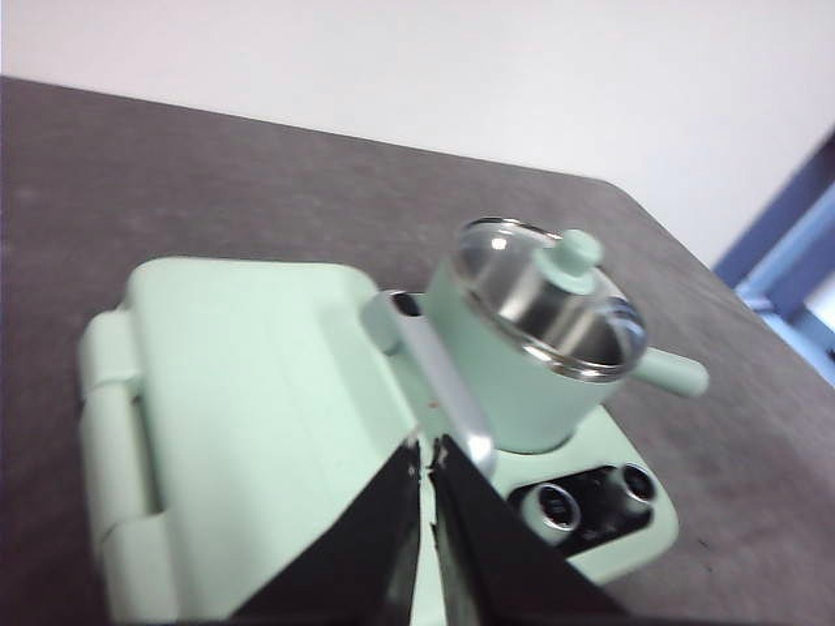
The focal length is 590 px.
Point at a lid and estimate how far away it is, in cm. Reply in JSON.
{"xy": [531, 279], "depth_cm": 41.1}
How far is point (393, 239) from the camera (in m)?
0.67
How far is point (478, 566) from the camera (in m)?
0.08
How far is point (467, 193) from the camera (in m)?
0.84
